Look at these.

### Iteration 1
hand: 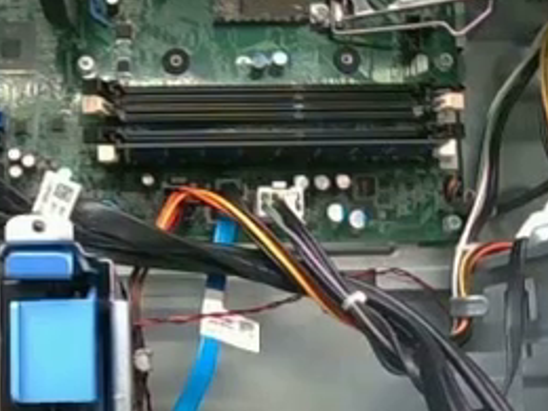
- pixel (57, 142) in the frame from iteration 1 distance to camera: 14.0 in

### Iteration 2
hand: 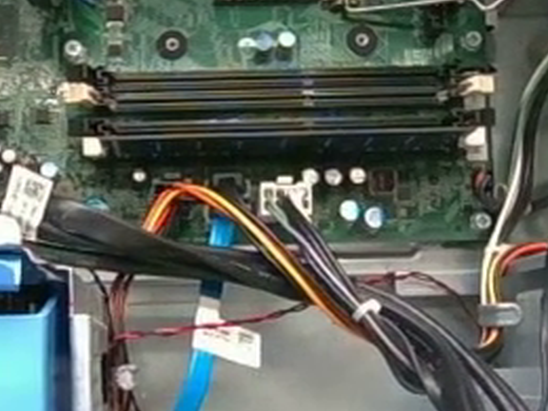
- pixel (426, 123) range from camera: 13.2 in
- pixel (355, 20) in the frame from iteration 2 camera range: 13.6 in
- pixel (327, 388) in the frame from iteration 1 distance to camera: 14.8 in
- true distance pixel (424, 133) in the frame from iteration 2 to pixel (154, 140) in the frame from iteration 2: 3.8 in
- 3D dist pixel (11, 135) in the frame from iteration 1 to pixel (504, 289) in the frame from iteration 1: 8.3 in
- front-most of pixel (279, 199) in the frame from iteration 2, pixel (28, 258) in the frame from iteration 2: pixel (28, 258) in the frame from iteration 2
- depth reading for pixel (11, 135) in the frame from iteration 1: 13.9 in
